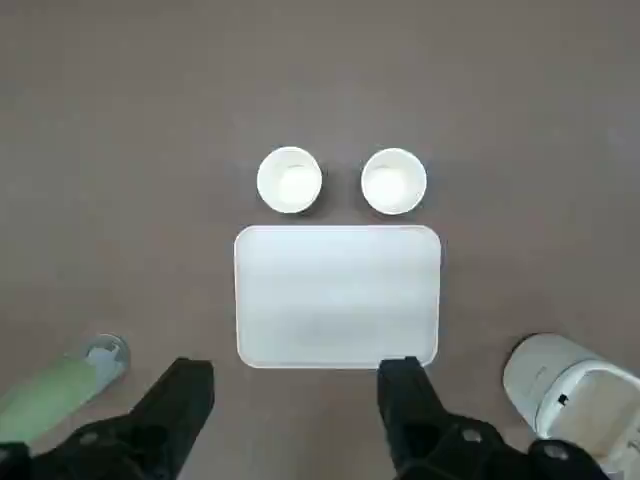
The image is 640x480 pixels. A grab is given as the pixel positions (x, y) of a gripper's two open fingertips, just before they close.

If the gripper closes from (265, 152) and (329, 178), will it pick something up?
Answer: Yes

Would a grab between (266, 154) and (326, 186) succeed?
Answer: Yes

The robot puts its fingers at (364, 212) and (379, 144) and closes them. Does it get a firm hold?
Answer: Yes

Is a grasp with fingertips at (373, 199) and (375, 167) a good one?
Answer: No

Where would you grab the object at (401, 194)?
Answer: [[400, 147], [406, 215]]

